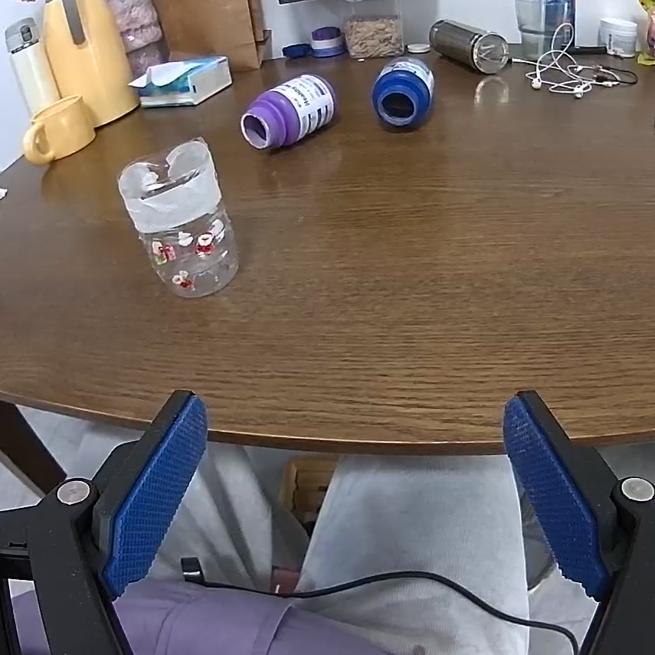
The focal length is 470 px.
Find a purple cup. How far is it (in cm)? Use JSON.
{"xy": [288, 110], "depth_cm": 45.4}
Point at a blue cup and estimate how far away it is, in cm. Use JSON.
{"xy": [403, 93], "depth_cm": 45.8}
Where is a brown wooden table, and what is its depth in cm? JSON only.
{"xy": [478, 285], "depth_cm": 29.0}
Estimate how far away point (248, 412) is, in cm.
23.5
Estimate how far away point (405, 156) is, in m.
0.439
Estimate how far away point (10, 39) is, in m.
0.545
